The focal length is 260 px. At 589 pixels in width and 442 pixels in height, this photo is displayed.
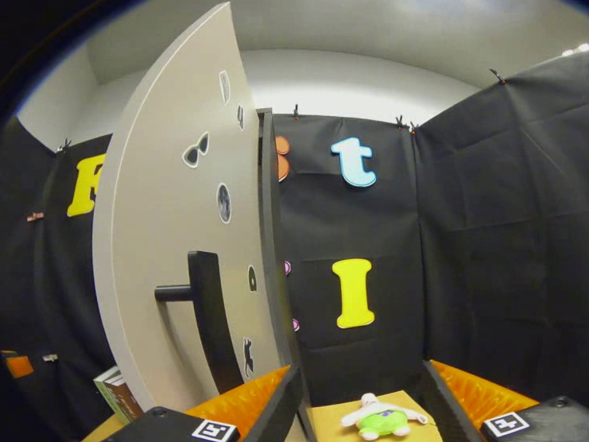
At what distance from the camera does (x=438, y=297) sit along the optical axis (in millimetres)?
916

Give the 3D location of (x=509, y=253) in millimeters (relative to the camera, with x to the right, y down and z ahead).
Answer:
(698, 103, 617)

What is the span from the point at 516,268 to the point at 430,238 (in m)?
0.453

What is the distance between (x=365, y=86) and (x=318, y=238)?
1.164m

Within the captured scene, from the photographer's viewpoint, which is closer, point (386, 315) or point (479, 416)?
point (479, 416)

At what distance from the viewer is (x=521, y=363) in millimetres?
455

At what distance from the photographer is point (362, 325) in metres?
0.955

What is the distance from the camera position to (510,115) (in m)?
0.607

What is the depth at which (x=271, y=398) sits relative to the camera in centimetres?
9.7

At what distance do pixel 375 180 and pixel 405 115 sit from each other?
66.3cm

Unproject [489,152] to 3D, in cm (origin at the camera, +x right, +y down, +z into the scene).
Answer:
(69.7, -32.7, 72.3)

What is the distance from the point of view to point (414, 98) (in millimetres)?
1433

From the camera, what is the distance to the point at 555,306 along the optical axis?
407mm

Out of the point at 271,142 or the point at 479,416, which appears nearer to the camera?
the point at 479,416

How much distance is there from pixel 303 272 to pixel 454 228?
0.648m

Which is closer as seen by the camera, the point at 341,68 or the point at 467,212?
the point at 467,212

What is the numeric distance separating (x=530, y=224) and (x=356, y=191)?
729mm

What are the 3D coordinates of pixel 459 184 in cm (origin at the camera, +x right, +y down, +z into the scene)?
(65.6, -19.4, 88.0)

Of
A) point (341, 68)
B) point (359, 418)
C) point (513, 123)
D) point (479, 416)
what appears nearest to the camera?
point (479, 416)

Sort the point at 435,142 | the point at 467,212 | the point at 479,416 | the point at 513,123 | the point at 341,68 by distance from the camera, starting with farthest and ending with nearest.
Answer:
the point at 341,68, the point at 435,142, the point at 467,212, the point at 513,123, the point at 479,416

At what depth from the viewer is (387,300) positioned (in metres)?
0.987

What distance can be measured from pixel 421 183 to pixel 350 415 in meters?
1.147

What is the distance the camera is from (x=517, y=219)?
0.599 meters
